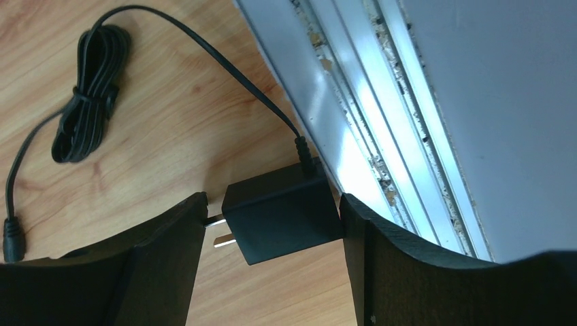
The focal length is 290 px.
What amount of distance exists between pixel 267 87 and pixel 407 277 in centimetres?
10.0

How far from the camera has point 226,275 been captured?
0.570 ft

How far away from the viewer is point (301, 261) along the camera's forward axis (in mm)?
172

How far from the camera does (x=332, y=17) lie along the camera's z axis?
0.143 metres

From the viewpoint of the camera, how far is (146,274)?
3.31 inches

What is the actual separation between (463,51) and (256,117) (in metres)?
0.104

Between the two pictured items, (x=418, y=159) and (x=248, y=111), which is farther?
(x=418, y=159)

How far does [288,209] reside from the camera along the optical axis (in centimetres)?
13.0

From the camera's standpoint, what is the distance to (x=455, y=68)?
14.5 cm

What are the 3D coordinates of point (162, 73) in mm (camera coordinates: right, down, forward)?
(-56, -40, 133)

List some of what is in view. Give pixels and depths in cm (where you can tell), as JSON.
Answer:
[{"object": "bundled cable", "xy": [85, 102]}, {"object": "prongs", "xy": [225, 240], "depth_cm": 16.3}, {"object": "aluminium rail", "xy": [354, 102], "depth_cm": 15.2}, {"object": "black adapter plug", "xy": [282, 217], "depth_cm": 13.1}]

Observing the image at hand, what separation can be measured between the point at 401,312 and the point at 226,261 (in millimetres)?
118

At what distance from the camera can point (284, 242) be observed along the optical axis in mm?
137

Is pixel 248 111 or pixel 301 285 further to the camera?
pixel 301 285

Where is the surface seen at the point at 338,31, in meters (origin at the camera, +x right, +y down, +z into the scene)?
(0.026, -0.064, 0.144)

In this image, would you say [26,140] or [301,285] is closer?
[26,140]

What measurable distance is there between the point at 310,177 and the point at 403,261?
2.54 inches

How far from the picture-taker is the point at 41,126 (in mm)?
140
